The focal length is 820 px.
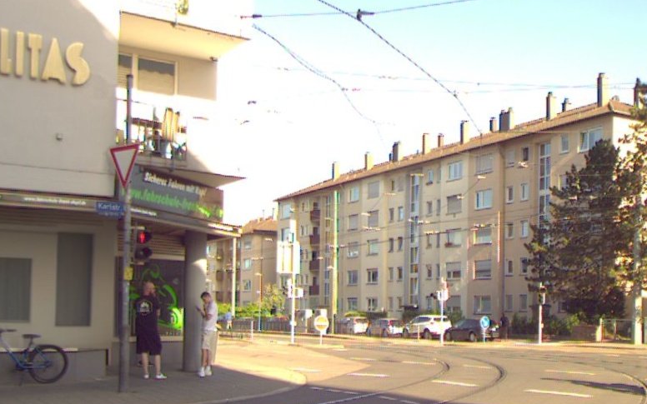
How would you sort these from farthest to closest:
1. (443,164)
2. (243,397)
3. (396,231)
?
(396,231)
(443,164)
(243,397)

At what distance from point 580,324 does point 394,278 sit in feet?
98.9

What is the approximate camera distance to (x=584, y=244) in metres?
53.3

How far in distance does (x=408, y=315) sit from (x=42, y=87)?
46.8 meters

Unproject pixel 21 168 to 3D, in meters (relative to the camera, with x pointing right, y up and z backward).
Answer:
(-4.99, 0.50, -13.95)

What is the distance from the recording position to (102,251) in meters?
16.7

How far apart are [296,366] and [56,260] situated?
6402 millimetres

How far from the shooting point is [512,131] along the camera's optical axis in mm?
64503

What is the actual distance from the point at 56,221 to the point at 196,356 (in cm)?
481

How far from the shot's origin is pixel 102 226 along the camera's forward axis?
1682 centimetres

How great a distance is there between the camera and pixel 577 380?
15.0 m

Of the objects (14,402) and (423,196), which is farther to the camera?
(423,196)

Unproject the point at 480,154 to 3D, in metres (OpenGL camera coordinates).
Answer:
(12.84, 3.65, -67.07)

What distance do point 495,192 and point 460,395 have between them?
53837mm

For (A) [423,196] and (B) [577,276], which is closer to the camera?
(B) [577,276]

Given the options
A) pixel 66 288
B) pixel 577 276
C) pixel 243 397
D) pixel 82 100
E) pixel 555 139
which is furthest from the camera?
pixel 555 139

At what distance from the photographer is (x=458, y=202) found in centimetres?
6907

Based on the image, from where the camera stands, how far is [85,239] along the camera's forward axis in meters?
16.2

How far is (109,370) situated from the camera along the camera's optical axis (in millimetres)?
15915

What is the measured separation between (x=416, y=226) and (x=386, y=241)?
5644 millimetres

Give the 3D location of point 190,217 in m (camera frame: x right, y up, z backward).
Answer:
(-2.74, -0.34, -17.19)

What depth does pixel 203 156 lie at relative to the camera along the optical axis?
16507mm
